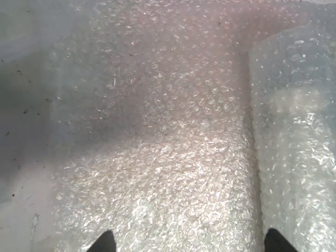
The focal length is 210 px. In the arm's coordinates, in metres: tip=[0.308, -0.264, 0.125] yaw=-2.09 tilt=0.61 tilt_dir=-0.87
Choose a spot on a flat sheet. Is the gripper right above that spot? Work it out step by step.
Flat sheet: at (157, 116)
Where the gripper would land: (165, 181)
Offset right in the picture ≈ -0.009 m
Offset up in the picture ≈ 0.058 m
Picture right, in the arm's axes = (cos(yaw), sin(yaw)) = (cos(-2.09), sin(-2.09)) = (-0.496, -0.868)
Picture up, in the arm's axes = (-sin(yaw), cos(yaw)) = (0.868, -0.496)
Move = offset right × picture right + offset up × picture up = -0.009 × (-0.496, -0.868) + 0.058 × (0.868, -0.496) = (0.055, -0.021) m
Goal = tip + move = (0.308, -0.264) + (0.055, -0.021) = (0.363, -0.285) m
Length of the move = √(0.055² + (-0.021)²) = 0.059 m
Lined up (within 0.02 m)? 0.059 ≥ 0.02, so no
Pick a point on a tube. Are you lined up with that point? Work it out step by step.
Tube: at (295, 106)
Where the gripper would land: (165, 181)
Offset right in the picture ≈ 0.118 m
Offset up in the picture ≈ 0.066 m
Picture right, in the arm's axes = (cos(yaw), sin(yaw)) = (cos(-2.09), sin(-2.09)) = (-0.496, -0.868)
Picture up, in the arm's axes = (-sin(yaw), cos(yaw)) = (0.868, -0.496)
Move = offset right × picture right + offset up × picture up = 0.118 × (-0.496, -0.868) + 0.066 × (0.868, -0.496) = (-0.001, -0.135) m
Goal = tip + move = (0.308, -0.264) + (-0.001, -0.135) = (0.307, -0.399) m
Length of the move = √((-0.001)² + (-0.135)²) = 0.135 m
Lined up (within 0.02 m)? 0.135 ≥ 0.02, so no
